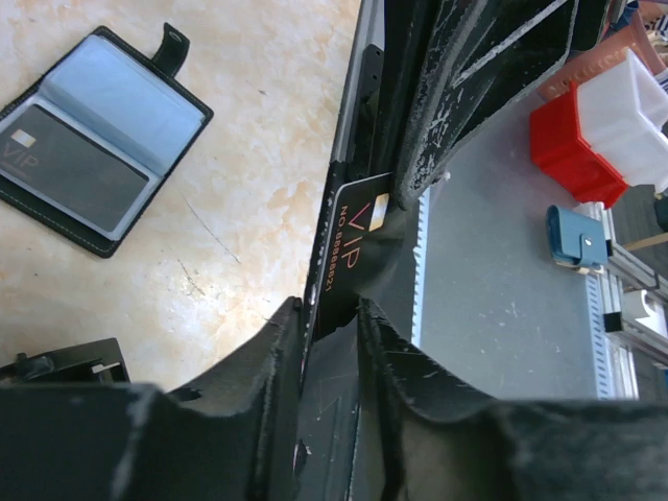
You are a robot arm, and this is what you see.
distance from camera to the point at (356, 311)? Answer in a sentence.
From the lens, the point at (356, 311) is about 14.6 cm away.
When you look at this picture and think about how far things are from the camera, which would you say is nearer, the point at (172, 61) or the point at (422, 319)? Answer in a sentence.
Measured from the camera, the closer of the point at (172, 61) and the point at (422, 319) is the point at (172, 61).
How far do you reckon the point at (356, 311) is from the point at (422, 319)? Answer in a sentence.
The distance of the point at (356, 311) from the point at (422, 319) is about 32.6 cm.
Taking depth into account, what's the distance between the point at (514, 146) and the point at (217, 293)? Answer in a sentence.
A straight line from the point at (514, 146) to the point at (217, 293) would be 53.6 cm long.
How much further from the camera does the point at (667, 50) appear to be than the point at (482, 296)? Answer in a sentence.
Behind the point at (482, 296), at a greater camera distance, sits the point at (667, 50), by 15.8 cm.
Does the point at (217, 293) fall at a range of less than 70 cm from the camera? True or false?
True.
Using depth, how far is the point at (172, 61) from the point at (482, 296)? Answer in a sentence.
A straight line from the point at (172, 61) to the point at (482, 296) would be 40.4 cm long.
